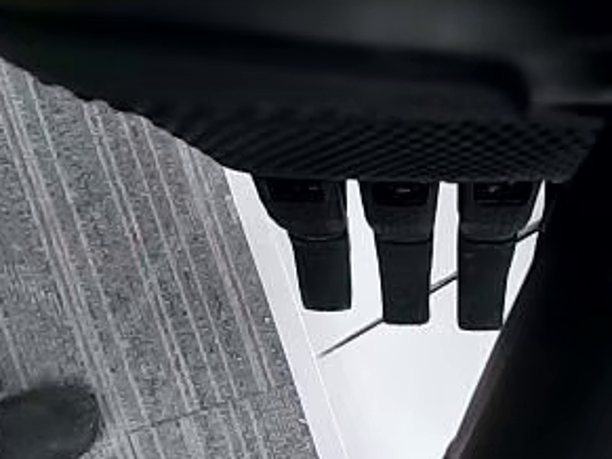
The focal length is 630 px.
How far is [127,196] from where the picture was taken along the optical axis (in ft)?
2.118

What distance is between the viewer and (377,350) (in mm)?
408

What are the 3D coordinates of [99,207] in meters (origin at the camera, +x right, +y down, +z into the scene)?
(-0.180, -0.015, 0.637)

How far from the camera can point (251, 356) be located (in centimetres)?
62.1

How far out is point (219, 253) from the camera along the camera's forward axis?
64.7cm

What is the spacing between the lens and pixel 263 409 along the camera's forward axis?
0.606 meters

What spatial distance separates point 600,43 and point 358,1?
0.018 m

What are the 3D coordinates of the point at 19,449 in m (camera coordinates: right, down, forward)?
(-0.220, 0.173, 0.522)

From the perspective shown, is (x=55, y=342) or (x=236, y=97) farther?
(x=55, y=342)

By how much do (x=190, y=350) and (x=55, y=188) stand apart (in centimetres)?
18.0

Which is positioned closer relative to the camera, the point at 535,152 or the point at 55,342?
the point at 535,152

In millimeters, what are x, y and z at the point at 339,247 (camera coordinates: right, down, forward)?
(8, 4, 146)

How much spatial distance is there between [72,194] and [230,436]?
10.10 inches

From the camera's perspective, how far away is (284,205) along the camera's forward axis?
0.124 metres

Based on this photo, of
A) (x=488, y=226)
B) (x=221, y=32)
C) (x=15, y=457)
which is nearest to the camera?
(x=221, y=32)

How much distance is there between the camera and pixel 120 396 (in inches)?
23.05

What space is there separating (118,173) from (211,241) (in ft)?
0.320

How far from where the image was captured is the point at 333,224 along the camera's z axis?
134mm

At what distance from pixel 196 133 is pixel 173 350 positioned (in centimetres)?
55.3

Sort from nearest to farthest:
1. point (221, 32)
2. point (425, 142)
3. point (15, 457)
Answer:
point (221, 32) < point (425, 142) < point (15, 457)

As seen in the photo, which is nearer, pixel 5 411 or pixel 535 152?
pixel 535 152

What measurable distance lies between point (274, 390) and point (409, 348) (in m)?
0.281

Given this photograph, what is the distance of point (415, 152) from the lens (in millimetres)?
79
